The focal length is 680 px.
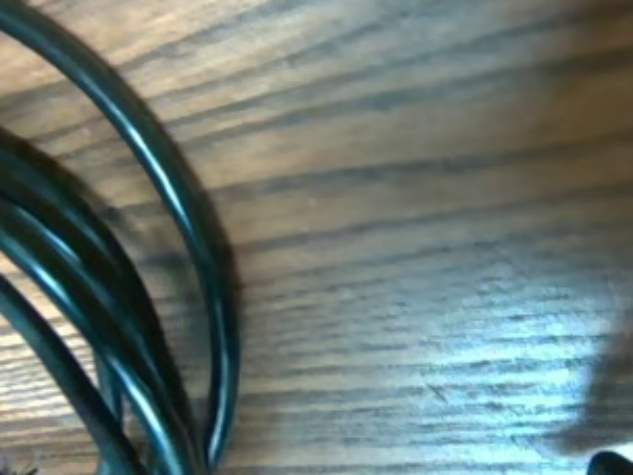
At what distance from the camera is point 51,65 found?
4.25 inches

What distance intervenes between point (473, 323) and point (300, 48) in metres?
0.048

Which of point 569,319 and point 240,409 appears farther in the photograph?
point 240,409

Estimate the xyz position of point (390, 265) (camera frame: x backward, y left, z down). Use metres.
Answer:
(-0.104, -0.011, 0.004)

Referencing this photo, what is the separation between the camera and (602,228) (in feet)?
0.300

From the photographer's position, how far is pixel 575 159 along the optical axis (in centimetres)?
8.9

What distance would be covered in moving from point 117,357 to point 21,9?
0.057 metres

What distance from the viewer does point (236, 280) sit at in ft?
0.373

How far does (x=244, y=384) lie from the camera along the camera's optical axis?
0.123 meters

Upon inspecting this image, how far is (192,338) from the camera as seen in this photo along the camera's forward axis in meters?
0.122

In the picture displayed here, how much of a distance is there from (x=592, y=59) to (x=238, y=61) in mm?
48

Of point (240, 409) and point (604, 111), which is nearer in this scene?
point (604, 111)

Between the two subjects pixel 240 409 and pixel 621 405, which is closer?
pixel 621 405

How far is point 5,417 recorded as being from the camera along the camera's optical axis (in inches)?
5.86

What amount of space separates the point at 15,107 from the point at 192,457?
66 millimetres

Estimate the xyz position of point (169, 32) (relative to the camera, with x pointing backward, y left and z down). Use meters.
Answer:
(-0.099, 0.022, -0.030)

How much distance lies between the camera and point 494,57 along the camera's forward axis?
87mm

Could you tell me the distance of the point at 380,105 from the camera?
3.70 inches

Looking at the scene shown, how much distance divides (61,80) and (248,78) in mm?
33

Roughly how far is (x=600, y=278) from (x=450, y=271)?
0.021 meters

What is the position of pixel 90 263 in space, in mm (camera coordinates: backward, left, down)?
(-109, 37, 4)
